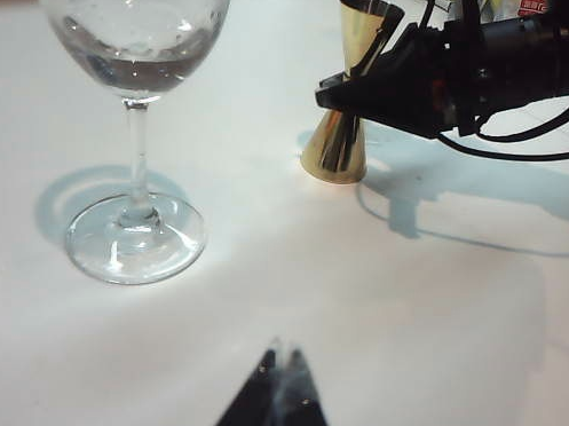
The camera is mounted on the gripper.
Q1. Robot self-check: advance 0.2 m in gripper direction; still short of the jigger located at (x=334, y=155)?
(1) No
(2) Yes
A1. 2

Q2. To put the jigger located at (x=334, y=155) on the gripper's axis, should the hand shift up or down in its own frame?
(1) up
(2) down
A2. 2

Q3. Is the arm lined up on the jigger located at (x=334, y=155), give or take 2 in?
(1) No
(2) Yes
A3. 1

